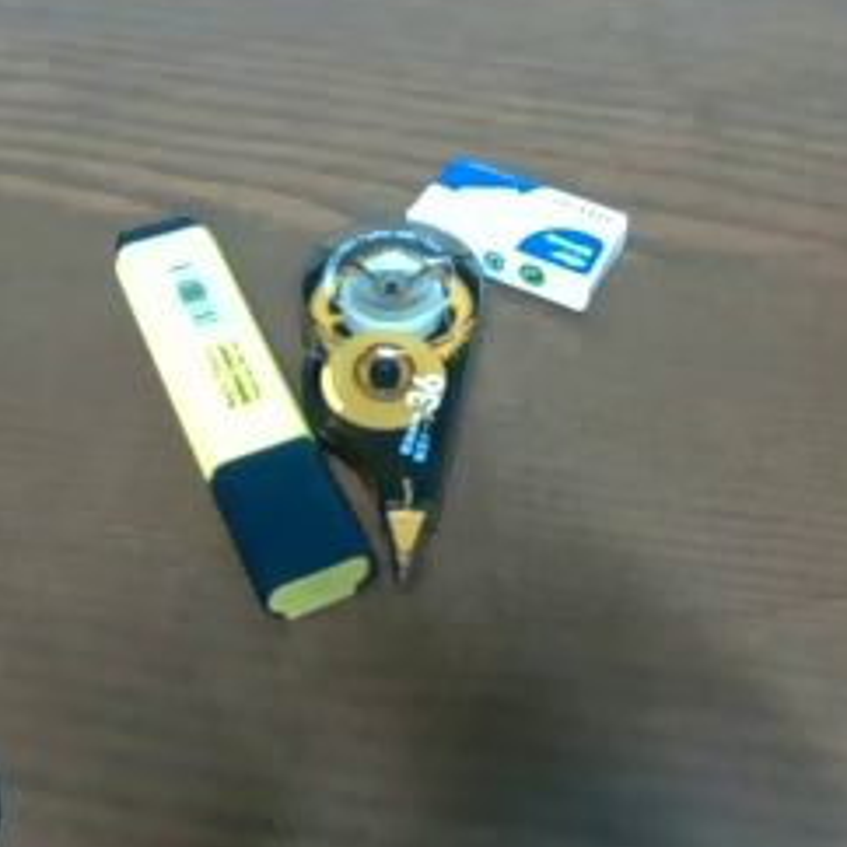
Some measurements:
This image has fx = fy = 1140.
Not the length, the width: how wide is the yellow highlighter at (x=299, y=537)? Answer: 0.024 metres
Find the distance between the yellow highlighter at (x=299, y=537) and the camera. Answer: 0.235 metres
